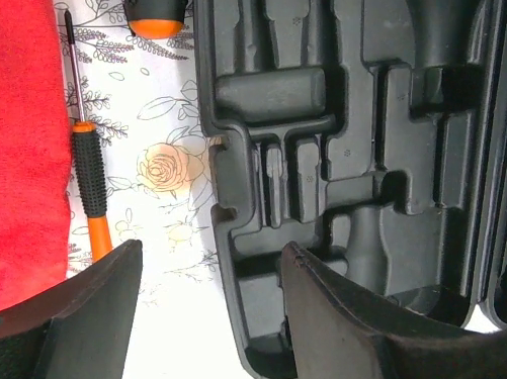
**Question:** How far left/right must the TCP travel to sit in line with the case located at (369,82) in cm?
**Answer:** 7.3cm to the right

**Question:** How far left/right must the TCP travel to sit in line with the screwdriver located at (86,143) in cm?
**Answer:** 5.7cm to the left

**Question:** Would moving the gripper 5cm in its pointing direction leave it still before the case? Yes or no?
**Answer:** Yes

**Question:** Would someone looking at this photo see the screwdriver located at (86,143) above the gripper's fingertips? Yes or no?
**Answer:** Yes

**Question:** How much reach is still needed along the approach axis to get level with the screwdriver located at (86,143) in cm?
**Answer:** 5.4cm

